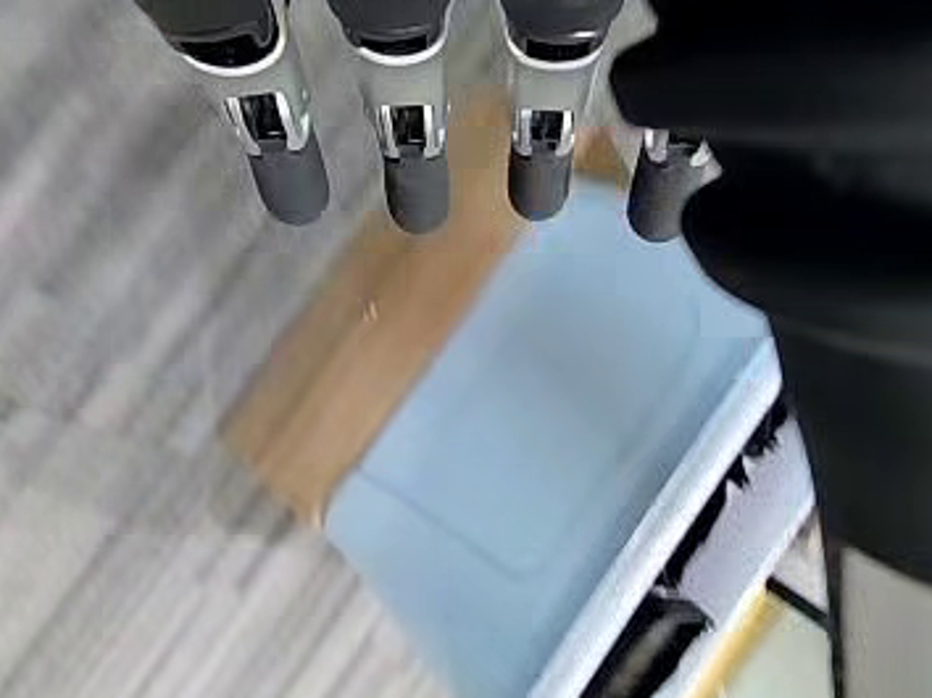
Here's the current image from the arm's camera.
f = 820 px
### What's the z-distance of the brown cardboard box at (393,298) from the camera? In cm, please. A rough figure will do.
72 centimeters.

